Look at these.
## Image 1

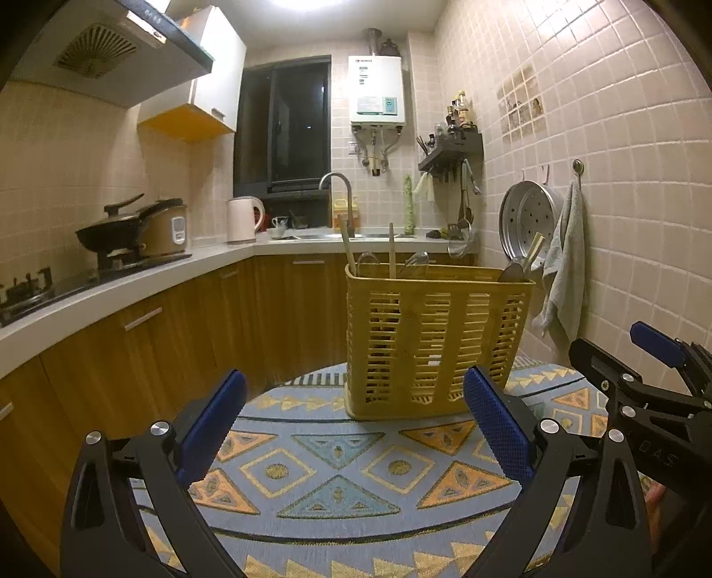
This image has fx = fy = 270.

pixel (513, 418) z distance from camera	7 centimeters
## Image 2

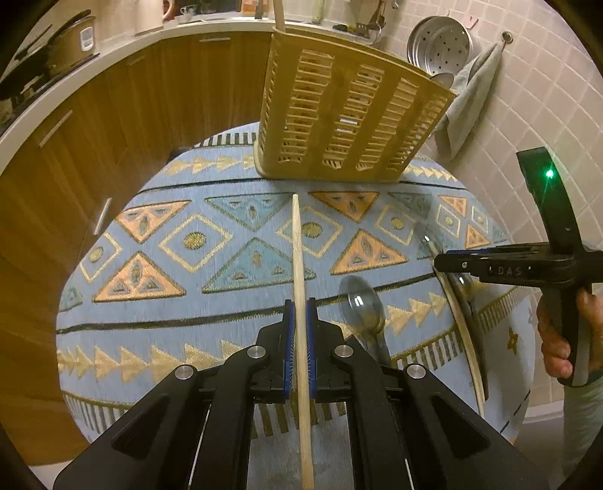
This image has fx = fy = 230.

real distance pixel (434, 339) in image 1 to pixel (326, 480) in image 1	16 centimeters
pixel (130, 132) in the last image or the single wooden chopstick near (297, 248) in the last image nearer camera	the single wooden chopstick near (297, 248) in the last image
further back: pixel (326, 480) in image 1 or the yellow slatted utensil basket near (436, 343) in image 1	the yellow slatted utensil basket near (436, 343) in image 1
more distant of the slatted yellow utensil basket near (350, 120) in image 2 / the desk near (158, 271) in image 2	the slatted yellow utensil basket
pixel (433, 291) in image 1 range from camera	23 centimeters
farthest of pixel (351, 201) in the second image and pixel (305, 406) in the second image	pixel (351, 201) in the second image
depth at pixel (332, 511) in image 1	15 centimeters
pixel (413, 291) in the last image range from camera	20 centimeters
